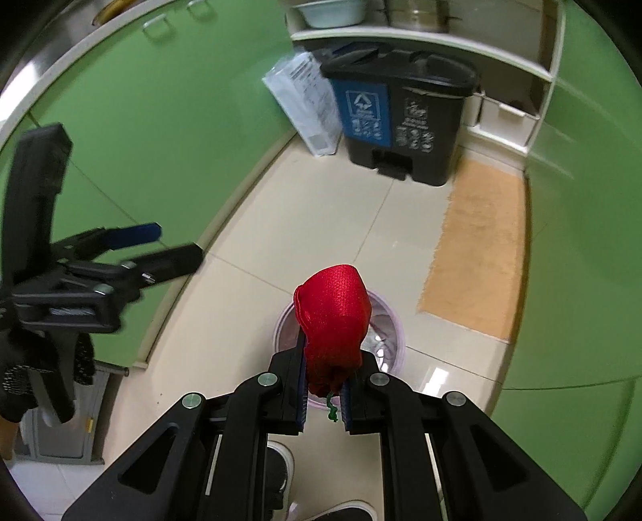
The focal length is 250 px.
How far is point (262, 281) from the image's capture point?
68.0 cm

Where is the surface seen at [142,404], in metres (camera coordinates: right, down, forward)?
(-0.624, 0.457, 0.583)

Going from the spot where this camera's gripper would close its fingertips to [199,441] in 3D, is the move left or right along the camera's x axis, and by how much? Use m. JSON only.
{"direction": "left", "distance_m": 0.036}

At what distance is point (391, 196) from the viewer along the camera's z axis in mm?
711

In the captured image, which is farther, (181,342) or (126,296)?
(181,342)

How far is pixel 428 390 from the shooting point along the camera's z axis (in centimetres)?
47.4

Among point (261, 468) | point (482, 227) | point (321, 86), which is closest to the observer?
point (261, 468)

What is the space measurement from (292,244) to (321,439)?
52.8cm

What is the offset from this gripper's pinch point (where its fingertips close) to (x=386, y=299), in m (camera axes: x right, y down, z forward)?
(0.149, 0.030, 0.457)

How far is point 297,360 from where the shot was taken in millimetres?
86

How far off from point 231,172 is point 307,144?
29.6 cm

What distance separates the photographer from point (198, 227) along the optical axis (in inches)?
27.62

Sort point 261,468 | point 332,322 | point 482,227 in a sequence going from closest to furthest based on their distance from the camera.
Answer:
1. point 261,468
2. point 332,322
3. point 482,227

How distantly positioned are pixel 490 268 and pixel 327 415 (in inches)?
21.87

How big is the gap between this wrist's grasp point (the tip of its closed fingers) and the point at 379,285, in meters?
0.49

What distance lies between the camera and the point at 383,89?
18.53 inches

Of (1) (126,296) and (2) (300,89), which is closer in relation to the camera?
(1) (126,296)

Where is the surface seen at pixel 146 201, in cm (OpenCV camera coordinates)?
(-45.9, -18.1, 49.6)

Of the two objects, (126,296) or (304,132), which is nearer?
(126,296)

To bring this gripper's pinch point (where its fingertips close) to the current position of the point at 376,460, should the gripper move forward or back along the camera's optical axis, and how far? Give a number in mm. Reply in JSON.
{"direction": "forward", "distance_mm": 296}

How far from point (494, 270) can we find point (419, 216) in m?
0.27

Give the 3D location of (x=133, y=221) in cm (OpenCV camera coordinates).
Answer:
(-48.7, -12.8, 48.4)

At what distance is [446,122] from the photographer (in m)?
0.48

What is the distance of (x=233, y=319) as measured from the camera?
0.65 metres

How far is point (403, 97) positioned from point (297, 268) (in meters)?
0.53

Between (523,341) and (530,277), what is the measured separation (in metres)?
0.17

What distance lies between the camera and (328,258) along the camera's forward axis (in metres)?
0.67
